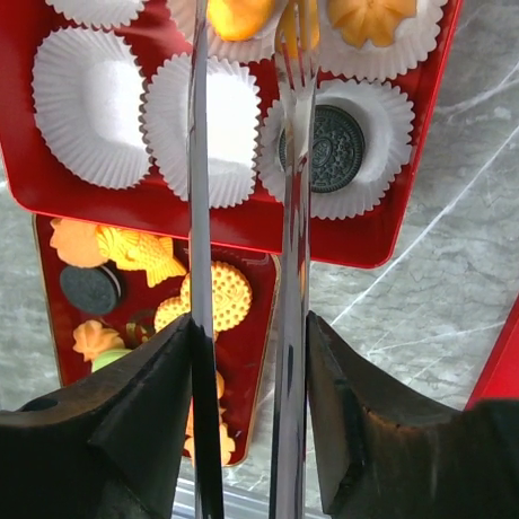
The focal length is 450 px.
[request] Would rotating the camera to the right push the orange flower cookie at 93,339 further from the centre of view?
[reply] Yes.
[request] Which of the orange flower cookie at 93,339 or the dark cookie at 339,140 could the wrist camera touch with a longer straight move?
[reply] The orange flower cookie.
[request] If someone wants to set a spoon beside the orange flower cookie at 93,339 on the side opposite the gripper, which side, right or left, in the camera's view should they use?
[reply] Left.
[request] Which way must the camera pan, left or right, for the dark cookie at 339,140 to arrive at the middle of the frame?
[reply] Right.
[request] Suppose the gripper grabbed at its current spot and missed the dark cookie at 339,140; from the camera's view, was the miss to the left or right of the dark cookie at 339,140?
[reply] Left.
